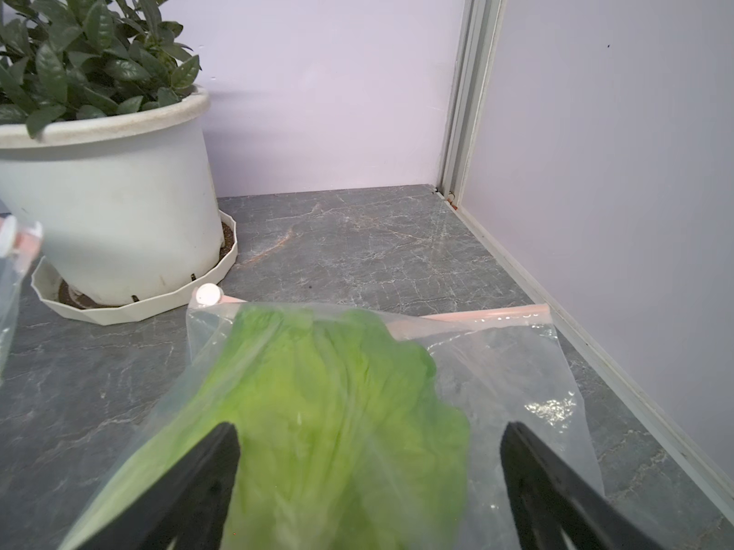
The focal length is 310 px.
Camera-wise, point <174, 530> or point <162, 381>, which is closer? point <174, 530>
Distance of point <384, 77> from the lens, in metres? 0.406 m
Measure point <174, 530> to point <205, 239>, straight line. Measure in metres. 0.252 m
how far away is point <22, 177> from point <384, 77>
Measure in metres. 0.374 m
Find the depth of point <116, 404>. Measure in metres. 0.204 m
